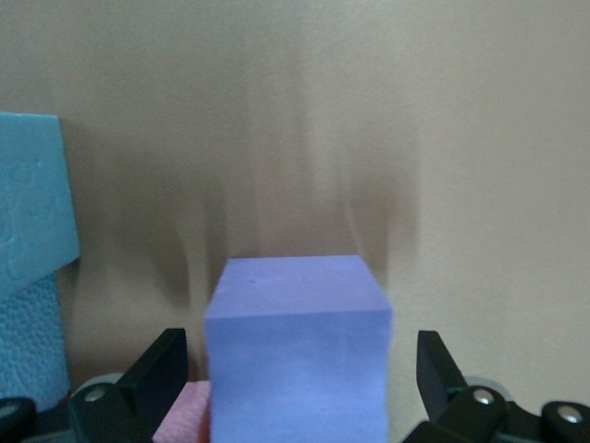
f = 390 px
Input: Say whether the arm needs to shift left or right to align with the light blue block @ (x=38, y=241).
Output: From what I can see, left.
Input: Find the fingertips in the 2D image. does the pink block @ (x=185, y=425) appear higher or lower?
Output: The pink block @ (x=185, y=425) is lower in the 2D image.
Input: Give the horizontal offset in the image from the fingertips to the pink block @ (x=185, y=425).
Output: 4.7 cm to the left, more or less.
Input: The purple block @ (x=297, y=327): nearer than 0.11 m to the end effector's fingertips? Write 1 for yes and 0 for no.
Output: 1
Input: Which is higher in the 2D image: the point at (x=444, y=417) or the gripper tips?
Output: The gripper tips are higher in the 2D image.
